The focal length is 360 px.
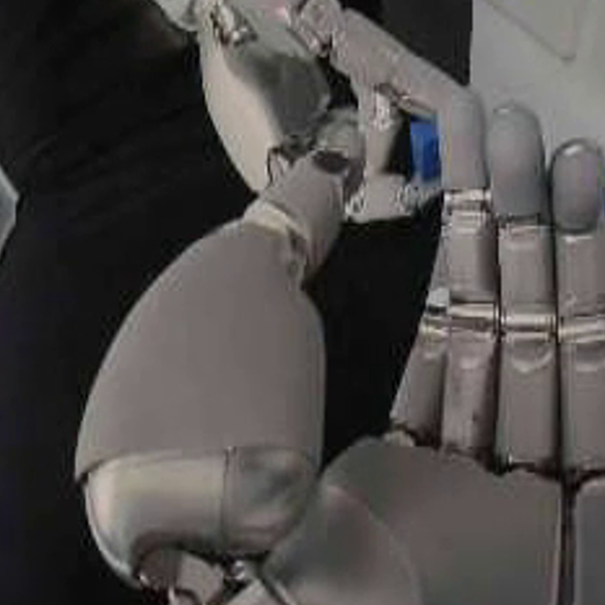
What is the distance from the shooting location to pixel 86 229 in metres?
1.195

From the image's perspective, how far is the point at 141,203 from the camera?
3.729ft

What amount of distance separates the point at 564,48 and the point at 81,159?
1.800 m

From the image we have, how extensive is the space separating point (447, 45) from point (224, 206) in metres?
0.727

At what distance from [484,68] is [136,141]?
56.13 inches

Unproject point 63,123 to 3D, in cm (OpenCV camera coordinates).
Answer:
(-115.4, -60.8, 139.0)

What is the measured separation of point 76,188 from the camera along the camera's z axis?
4.535ft

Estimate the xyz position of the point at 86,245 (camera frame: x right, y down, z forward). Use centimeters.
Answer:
(-77.6, -13.5, 115.2)

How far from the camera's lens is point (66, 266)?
1144 mm

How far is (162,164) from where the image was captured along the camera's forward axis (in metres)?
1.199

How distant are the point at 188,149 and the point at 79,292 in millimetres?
535

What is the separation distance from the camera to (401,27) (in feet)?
1.726

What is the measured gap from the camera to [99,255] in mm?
1093

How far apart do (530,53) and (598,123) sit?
83 millimetres

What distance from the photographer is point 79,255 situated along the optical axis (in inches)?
44.98

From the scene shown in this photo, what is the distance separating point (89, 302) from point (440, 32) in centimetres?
108.5

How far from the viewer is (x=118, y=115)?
1.377 m

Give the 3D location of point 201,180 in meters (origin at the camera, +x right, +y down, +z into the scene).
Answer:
(-0.325, -0.297, 1.071)
